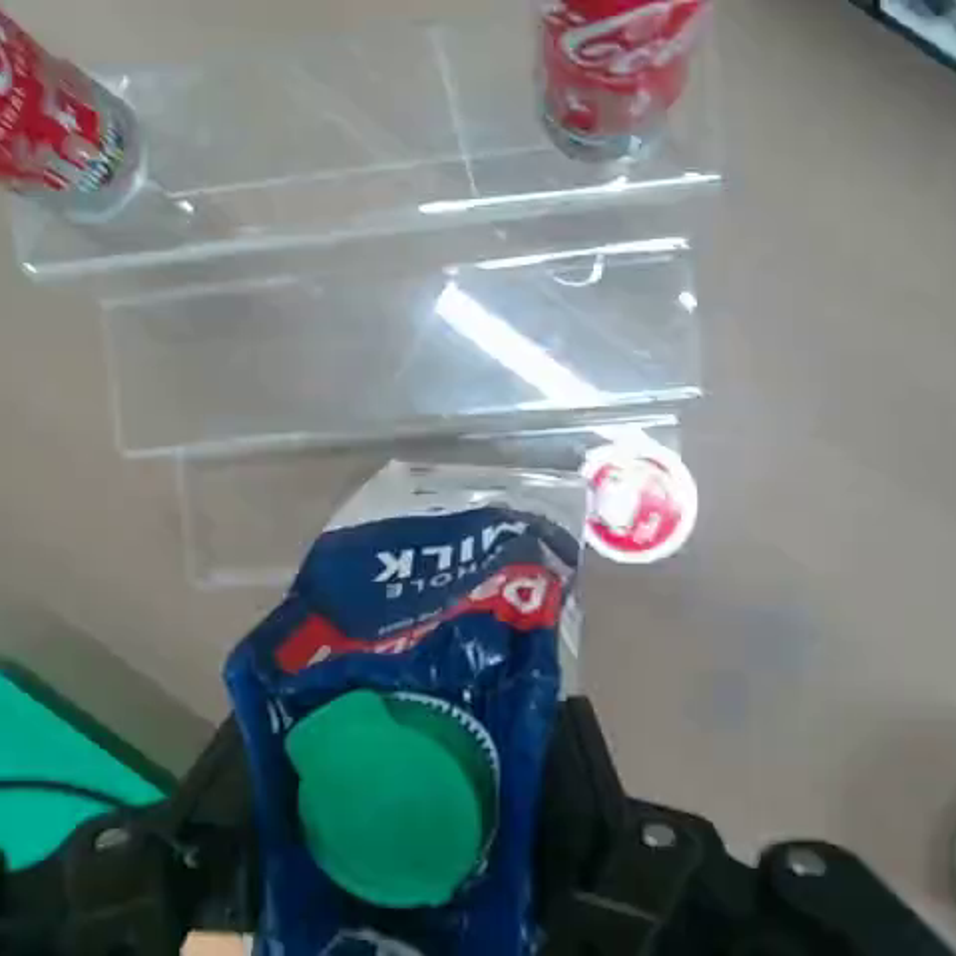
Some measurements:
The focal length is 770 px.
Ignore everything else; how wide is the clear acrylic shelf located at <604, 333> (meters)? approximately 0.10 m
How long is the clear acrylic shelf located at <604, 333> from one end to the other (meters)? approximately 0.35 m
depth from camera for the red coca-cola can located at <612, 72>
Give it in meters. approximately 0.21 m
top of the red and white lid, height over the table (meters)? approximately 0.11 m
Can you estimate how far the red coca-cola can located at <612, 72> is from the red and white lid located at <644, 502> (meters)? approximately 0.18 m
